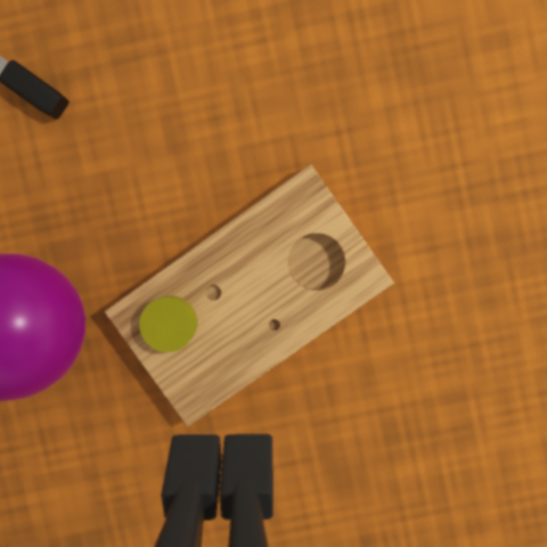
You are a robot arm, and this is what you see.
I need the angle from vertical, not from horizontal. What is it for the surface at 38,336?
about 43°
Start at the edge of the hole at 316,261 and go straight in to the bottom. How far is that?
about 11 mm
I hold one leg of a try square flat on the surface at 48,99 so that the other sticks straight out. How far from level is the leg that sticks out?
about 84°
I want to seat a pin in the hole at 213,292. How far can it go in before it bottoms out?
about 4 mm
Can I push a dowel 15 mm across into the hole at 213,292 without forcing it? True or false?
false
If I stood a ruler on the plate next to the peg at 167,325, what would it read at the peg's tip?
about 9 mm
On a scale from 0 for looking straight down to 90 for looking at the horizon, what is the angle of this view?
about 4°
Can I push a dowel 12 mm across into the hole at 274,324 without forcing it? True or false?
false
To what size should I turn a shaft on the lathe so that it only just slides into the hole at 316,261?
about 28 mm
